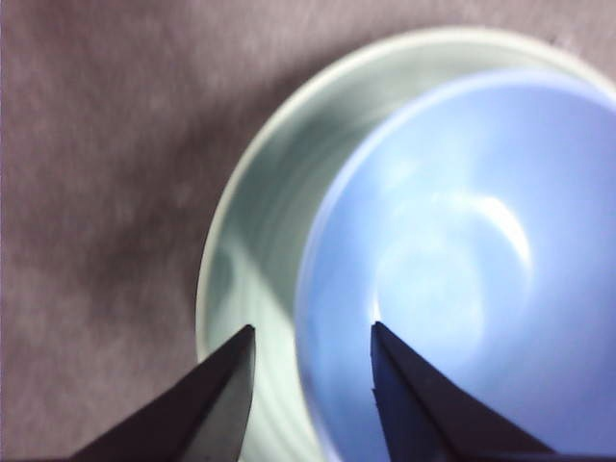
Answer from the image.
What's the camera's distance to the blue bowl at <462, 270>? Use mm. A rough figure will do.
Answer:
174
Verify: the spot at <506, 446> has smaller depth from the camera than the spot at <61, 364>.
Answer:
yes
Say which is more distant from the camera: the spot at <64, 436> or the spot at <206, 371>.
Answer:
spot at <64, 436>
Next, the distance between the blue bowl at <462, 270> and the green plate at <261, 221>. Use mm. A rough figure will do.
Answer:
82
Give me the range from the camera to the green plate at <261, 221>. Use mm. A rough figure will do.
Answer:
154
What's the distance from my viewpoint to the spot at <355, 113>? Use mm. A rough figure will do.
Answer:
162
